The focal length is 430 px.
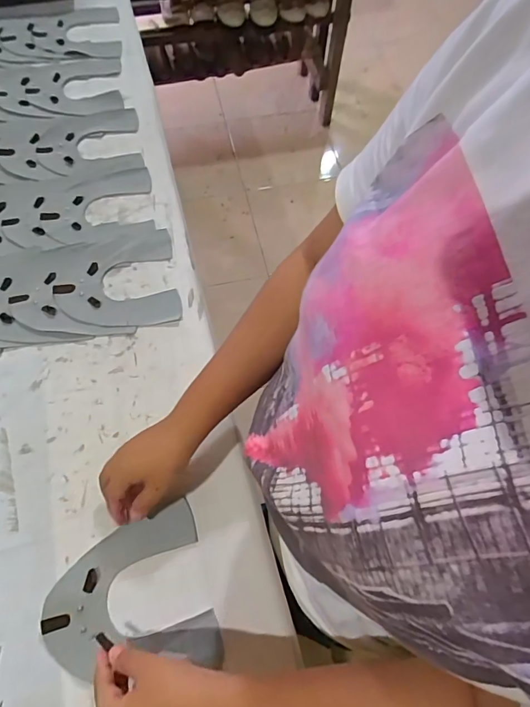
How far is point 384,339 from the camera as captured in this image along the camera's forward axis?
0.21m

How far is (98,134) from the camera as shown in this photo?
72.4 cm

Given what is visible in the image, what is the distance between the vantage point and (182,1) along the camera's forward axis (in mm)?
1297

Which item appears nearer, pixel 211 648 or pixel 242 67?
pixel 211 648

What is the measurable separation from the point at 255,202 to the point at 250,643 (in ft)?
5.02

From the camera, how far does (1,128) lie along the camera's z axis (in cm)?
72.2

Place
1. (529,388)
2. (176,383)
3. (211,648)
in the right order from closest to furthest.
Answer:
(529,388) < (211,648) < (176,383)

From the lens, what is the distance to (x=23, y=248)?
24.36 inches

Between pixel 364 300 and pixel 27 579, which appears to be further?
pixel 27 579

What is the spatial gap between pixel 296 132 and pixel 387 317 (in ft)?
6.11

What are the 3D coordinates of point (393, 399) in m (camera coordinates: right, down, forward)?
(0.060, 0.022, 0.199)

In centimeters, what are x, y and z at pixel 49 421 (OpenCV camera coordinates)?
(-26.0, 8.2, 51.9)

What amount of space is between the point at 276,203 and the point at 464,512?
1664mm

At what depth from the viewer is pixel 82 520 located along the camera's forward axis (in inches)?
18.57

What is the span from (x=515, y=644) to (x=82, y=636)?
423 mm

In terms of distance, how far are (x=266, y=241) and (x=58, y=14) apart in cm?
97.1

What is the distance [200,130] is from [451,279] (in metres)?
1.82

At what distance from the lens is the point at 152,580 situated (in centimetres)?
44.8

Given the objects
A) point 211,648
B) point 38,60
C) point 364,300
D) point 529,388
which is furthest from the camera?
point 38,60

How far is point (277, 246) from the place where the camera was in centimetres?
172.1

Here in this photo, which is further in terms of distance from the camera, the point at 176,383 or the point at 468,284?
the point at 176,383

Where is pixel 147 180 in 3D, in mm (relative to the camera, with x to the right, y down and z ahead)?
(-185, -273, 678)

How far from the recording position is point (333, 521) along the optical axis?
0.760ft
